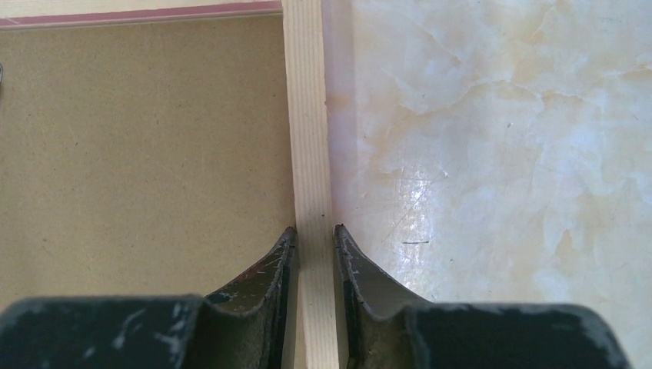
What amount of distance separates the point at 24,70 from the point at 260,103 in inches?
4.23

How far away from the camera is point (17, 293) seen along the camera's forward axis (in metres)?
0.167

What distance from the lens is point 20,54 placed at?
14.7cm

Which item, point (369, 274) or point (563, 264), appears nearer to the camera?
point (369, 274)

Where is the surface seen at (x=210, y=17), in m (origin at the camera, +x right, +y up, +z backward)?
(-0.050, 0.074, -0.143)

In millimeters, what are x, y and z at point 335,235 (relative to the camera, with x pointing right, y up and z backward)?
(4, -21, -141)

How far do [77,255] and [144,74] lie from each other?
96 mm

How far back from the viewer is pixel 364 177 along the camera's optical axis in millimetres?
156

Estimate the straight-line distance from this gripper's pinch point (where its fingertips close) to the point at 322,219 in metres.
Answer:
0.008

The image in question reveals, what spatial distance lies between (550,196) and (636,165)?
0.040 meters

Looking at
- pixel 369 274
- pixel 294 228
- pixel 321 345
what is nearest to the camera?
pixel 369 274

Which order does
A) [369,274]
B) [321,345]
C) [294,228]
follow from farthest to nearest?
1. [321,345]
2. [294,228]
3. [369,274]

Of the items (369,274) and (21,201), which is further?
(21,201)

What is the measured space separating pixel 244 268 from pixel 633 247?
189 mm

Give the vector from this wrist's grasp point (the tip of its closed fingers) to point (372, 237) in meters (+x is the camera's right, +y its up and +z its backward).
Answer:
(0.026, -0.004, -0.012)

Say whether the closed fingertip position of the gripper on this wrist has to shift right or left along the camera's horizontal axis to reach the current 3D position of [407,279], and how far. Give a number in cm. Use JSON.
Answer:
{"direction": "right", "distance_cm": 4.4}

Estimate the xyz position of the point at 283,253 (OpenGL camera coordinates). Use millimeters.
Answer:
(-14, -21, -107)

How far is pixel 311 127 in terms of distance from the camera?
0.485 feet

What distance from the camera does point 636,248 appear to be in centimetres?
15.9

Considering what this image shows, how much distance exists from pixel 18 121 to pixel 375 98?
0.165 metres

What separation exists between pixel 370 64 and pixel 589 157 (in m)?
0.110

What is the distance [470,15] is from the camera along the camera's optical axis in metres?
0.143

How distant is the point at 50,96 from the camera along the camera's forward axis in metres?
0.150

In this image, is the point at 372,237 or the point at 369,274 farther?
the point at 372,237

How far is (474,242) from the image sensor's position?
160 mm

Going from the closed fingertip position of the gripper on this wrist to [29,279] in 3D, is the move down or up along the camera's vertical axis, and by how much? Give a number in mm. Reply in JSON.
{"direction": "down", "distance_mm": 26}

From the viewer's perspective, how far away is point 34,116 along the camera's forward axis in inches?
5.96
